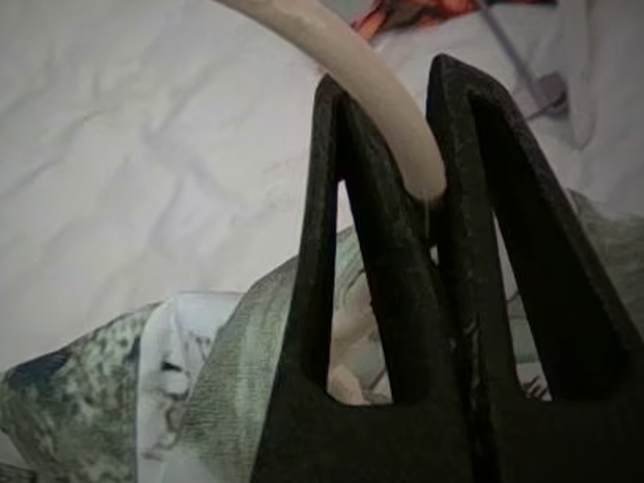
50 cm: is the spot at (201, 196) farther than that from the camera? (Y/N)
Y
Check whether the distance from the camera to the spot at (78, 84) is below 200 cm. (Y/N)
Y
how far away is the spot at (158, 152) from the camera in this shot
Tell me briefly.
92.9 cm or so.
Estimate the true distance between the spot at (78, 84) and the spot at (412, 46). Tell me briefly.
Around 32.2 cm.
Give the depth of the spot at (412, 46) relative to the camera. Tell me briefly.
94.7 cm or so.
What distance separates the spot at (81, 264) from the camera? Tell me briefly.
Approximately 88.5 cm.
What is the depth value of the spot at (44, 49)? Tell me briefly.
Roughly 98.9 cm.
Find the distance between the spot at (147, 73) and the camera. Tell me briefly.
It's roughly 96.6 cm from the lens.
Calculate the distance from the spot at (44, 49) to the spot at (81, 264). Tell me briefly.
My estimate is 24.1 cm.
